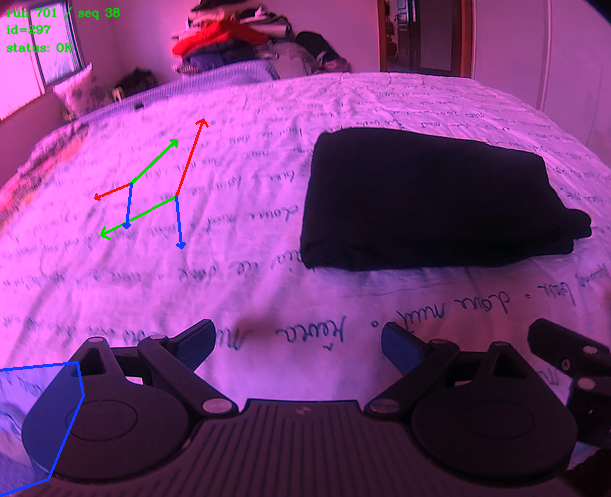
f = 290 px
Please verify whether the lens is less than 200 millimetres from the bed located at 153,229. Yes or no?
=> No.
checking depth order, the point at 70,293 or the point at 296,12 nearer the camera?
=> The point at 70,293.
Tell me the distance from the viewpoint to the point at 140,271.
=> 227 millimetres.
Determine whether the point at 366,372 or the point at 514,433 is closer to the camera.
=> The point at 514,433.
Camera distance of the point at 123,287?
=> 213 millimetres.
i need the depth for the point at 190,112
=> 602 millimetres.
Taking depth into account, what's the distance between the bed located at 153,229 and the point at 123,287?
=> 81 millimetres.
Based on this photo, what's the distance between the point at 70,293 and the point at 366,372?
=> 277 millimetres.
